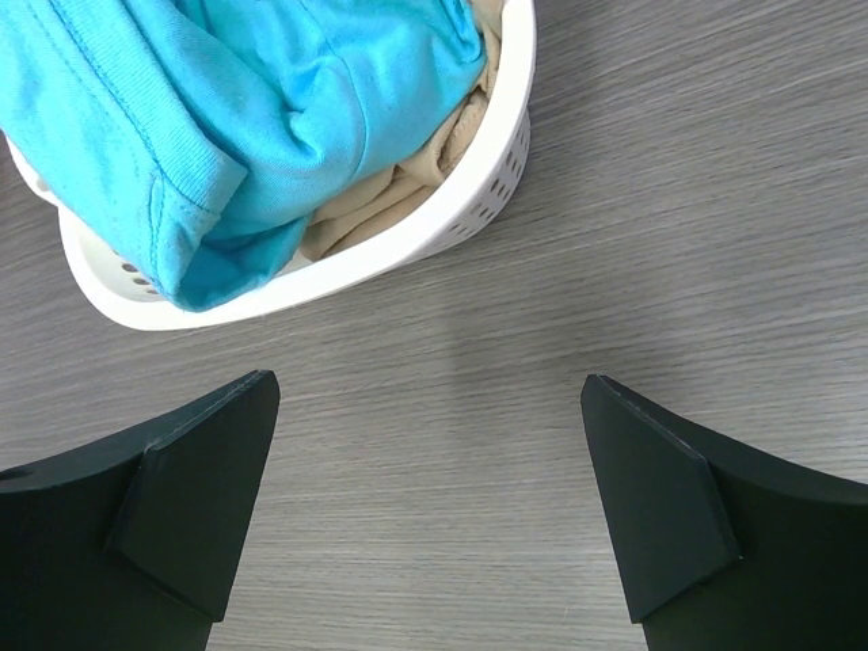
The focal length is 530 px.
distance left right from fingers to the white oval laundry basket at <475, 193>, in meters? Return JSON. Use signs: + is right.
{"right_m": 0.015}
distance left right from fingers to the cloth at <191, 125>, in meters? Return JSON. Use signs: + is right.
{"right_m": -0.063}
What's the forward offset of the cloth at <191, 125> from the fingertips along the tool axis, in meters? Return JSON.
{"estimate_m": 0.050}
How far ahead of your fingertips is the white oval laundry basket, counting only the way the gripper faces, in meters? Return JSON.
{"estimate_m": 0.056}
